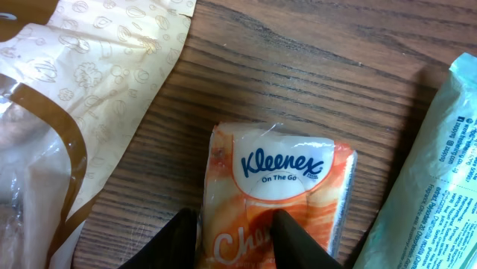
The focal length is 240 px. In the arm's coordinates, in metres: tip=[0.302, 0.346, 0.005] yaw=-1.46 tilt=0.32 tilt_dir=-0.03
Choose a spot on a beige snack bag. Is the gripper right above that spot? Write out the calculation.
Beige snack bag: at (86, 64)
Spot straight below the gripper: (236, 222)
Error right in the image ≈ -0.049 m
Error up in the image ≈ 0.059 m
Image right, in the arm's axes = (cos(yaw), sin(yaw)) = (cos(-1.46), sin(-1.46)) = (0.111, -0.994)
Image up, in the arm's axes = (-sin(yaw), cos(yaw)) = (0.994, 0.111)
Move = error right × image right + error up × image up = -0.049 × (0.111, -0.994) + 0.059 × (0.994, 0.111) = (0.053, 0.055) m
Target = tip + move = (0.302, 0.346) + (0.053, 0.055) = (0.355, 0.401) m
Length of the move = √(0.053² + 0.055²) = 0.076 m
Lined up (within 0.02 m)? 0.076 ≥ 0.02, so no
